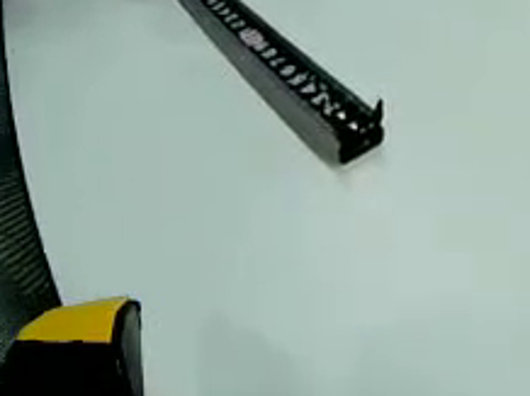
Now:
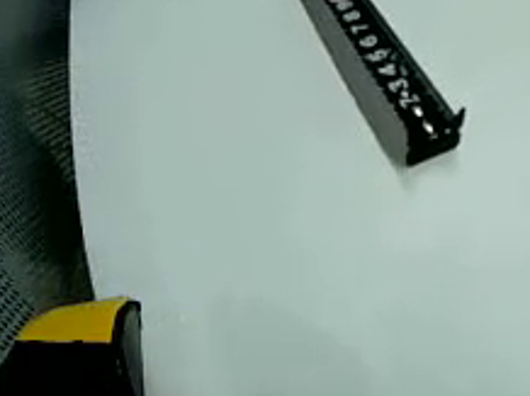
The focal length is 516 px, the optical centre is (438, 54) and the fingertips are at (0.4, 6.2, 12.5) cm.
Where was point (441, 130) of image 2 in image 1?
[365, 126]
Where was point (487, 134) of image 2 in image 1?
[411, 130]
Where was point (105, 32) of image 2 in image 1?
[44, 100]
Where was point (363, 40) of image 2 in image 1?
[283, 69]
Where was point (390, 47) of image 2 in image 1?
[307, 71]
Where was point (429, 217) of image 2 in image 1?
[367, 209]
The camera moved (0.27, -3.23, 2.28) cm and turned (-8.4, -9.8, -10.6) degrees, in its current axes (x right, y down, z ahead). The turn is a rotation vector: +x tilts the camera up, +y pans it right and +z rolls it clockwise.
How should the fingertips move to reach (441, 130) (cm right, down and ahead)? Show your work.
In image 1: (365, 126)
Lens distortion: small
Without the rotation = (365, 126) rotated by (8.4, 9.8, 10.6) degrees = (449, 44)
Shift in y = 44 - 130 = -86 px
Pixels from centre = 44 - 54 = -10 px
Depth = (focal length × move down - pixels from centre × move ahead) / shift = (516 × (-3.23) - (-10) × 2.28) / (-86) = (-1666.68 - (-22.8)) / (-86) = -1643.88 / (-86) = 19.1 cm
Right of the camera = (x - centre x) × depth / focal length = (441 - 438) × 19.1 / 516 = 0.1 cm
Down from the camera = (y - centre y) × depth / focal length = (130 - 54) × 19.1 / 516 = 2.8 cm
From the fingertips = (right, down, depth) - fingertips = (0.1, 2.8, 19.1) - (0.4, 6.2, 12.5) = (-0.3, -3.4, 6.6) cm
Between the fingers? no
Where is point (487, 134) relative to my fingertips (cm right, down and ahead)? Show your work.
In image 1: (411, 130)
Lens distortion: small
Without the rotation = (411, 130) rotated by (8.4, 9.8, 10.6) degrees = (493, 56)
Shift in y = 56 - 134 = -78 px
Pixels from centre = 56 - 54 = 2 px
Depth = (focal length × move down - pixels from centre × move ahead) / shift = (516 × (-3.23) - 2 × 2.28) / (-78) = (-1666.68 - 4.56) / (-78) = -1671.24 / (-78) = 21.4 cm
Right of the camera = (x - centre x) × depth / focal length = (487 - 438) × 21.4 / 516 = 2.0 cm
Down from the camera = (y - centre y) × depth / focal length = (134 - 54) × 21.4 / 516 = 3.3 cm
From the fingertips = (right, down, depth) - fingertips = (2.0, 3.3, 21.4) - (0.4, 6.2, 12.5) = (1.6, -2.9, 8.9) cm
Between the fingers? no
